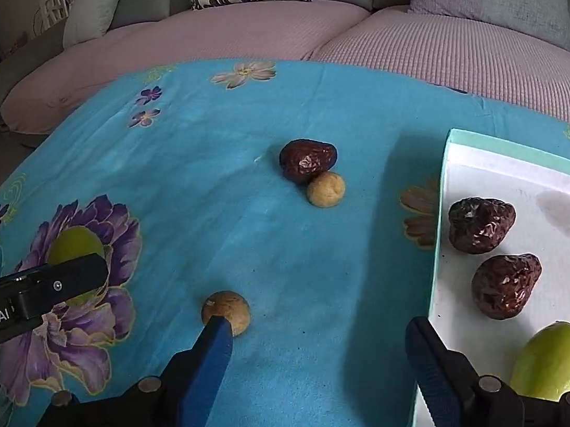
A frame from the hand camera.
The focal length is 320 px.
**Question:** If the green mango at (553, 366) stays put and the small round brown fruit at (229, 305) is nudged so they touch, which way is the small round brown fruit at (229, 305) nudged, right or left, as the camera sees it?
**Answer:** right

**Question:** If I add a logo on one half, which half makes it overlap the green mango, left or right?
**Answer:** right

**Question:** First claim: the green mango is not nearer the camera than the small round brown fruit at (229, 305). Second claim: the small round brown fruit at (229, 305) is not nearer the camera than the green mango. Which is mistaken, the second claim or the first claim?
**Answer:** the first claim

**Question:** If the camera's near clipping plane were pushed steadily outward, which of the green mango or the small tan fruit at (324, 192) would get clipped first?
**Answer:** the green mango

